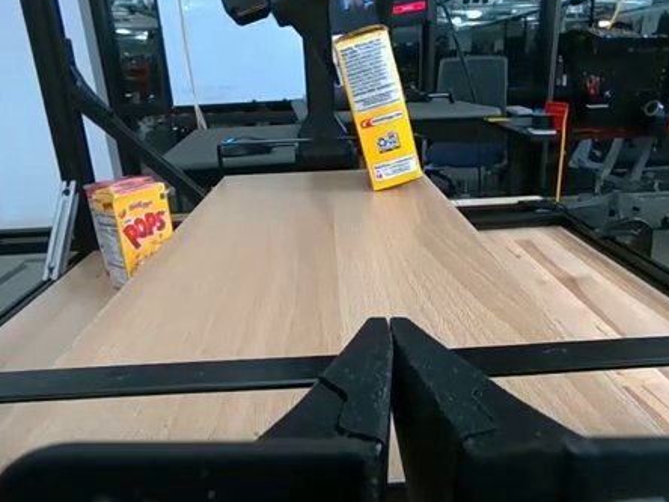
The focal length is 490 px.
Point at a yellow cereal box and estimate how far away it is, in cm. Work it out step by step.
Position in the image: (128, 202)
Edges: (99, 239), (171, 222)
Size in the image = sqrt((171 - 99)**2 + (239 - 222)**2) = 74 px
Actual size ~ 8.9 cm
Distance from the camera = focal length * actual size / size in the image = 490 * 8.9 / 74 = 58.9 cm
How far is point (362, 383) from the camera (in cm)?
7.2
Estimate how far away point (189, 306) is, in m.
0.23
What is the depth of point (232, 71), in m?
3.19
